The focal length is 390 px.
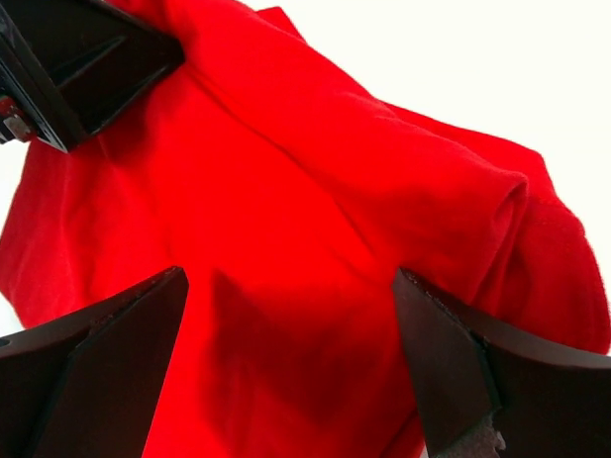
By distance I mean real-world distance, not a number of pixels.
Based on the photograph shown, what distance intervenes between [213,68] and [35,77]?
7.2cm

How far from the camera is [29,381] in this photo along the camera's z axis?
0.213ft

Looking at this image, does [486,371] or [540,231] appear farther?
[540,231]

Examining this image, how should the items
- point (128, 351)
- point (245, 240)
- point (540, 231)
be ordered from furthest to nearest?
point (245, 240), point (540, 231), point (128, 351)

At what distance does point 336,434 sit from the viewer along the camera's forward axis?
0.462 feet

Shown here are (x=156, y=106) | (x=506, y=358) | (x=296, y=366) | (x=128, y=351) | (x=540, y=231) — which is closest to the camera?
(x=506, y=358)

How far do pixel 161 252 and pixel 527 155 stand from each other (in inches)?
6.32

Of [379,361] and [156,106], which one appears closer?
[379,361]

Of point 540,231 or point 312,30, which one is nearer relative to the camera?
point 540,231

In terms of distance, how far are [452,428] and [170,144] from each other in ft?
0.57

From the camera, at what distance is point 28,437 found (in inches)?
2.65

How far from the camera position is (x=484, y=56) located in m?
0.15

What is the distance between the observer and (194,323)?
17.4cm

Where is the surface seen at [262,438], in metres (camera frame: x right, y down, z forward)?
(-0.017, 0.084, 0.154)

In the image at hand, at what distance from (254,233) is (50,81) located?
98mm

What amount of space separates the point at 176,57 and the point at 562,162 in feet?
0.60

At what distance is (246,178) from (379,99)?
2.68 inches

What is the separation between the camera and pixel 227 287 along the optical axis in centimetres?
16.9

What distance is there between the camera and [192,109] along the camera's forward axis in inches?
7.63

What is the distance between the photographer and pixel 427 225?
0.427ft

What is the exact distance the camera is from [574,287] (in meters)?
0.12

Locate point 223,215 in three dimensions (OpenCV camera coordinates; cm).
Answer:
(-3.8, -0.6, 17.8)

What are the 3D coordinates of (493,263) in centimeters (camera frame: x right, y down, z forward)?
(6.2, 1.1, 12.6)
